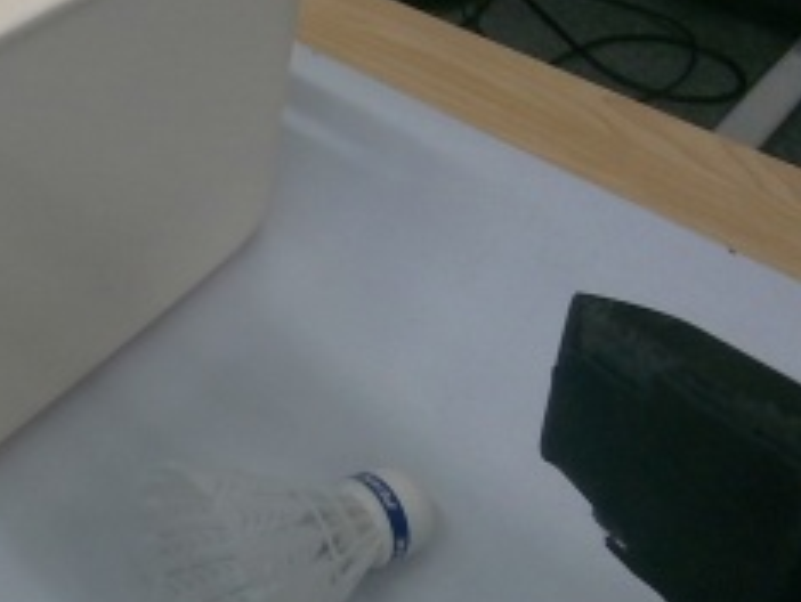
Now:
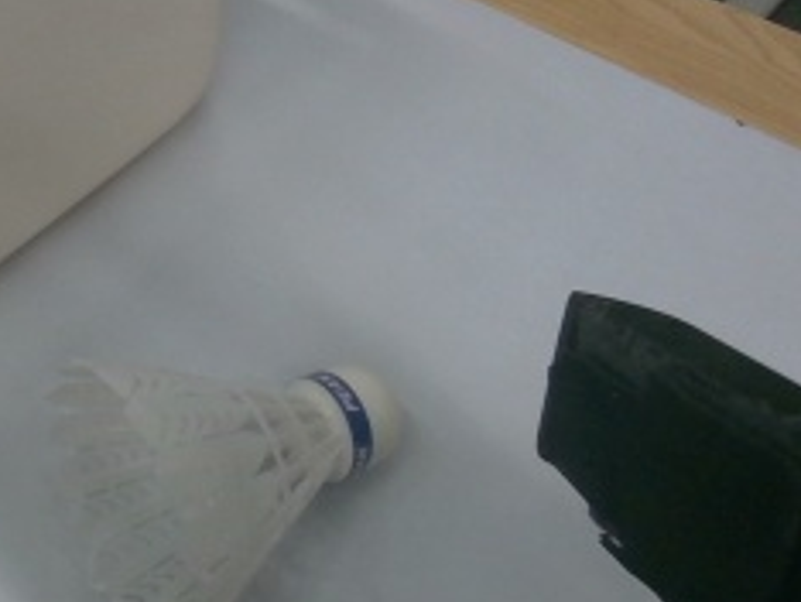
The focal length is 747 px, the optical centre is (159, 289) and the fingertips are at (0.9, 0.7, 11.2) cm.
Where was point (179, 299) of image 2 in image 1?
[240, 408]
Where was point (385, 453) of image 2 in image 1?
[420, 544]
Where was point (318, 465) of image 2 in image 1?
[364, 553]
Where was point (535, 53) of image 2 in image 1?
[547, 186]
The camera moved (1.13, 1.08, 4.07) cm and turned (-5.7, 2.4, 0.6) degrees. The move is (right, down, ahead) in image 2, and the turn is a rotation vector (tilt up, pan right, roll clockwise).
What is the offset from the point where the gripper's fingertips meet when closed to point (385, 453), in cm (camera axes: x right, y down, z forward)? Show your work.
Same point in image 1: (420, 544)
Lens distortion: small
Corrected for the turn = (420, 544) rotated by (5.7, -2.4, -0.6) degrees = (381, 458)
Shift in y = 458 - 453 = 5 px, too small to triangulate
Depth ≈ 17.9 cm
Right of the camera = (x - centre x) * depth / focal length = (385 - 159) * 17.9 / 747 = 5.4 cm
Down from the camera = (y - centre y) * depth / focal length = (453 - 289) * 17.9 / 747 = 3.9 cm
Offset = (right, down, depth) - fingertips = (5.4, 3.9, 17.9) - (0.9, 0.7, 11.2) = (4.5, 3.2, 6.7) cm
Would the fingertips close on that exact spot? no
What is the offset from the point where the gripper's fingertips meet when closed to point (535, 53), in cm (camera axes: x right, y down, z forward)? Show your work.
Same point in image 1: (547, 186)
Lens distortion: small
Corrected for the turn = (547, 186) rotated by (5.7, -2.4, -0.6) degrees = (513, 108)
Shift in y = 108 - 53 = 55 px
Pixels from centre = 108 - 289 = -181 px
Depth = (focal length * move down - pixels from centre * move ahead) / shift = (747 * 1.08 - (-181) * 4.07) / 55 = (806.76 - (-736.67)) / 55 = 1543.43 / 55 = 28.1 cm
Right of the camera = (x - centre x) * depth / focal length = (535 - 159) * 28.1 / 747 = 14.1 cm
Down from the camera = (y - centre y) * depth / focal length = (53 - 289) * 28.1 / 747 = -8.9 cm
Offset = (right, down, depth) - fingertips = (14.1, -8.9, 28.1) - (0.9, 0.7, 11.2) = (13.2, -9.6, 16.9) cm
Would the fingertips close on that exact spot? no
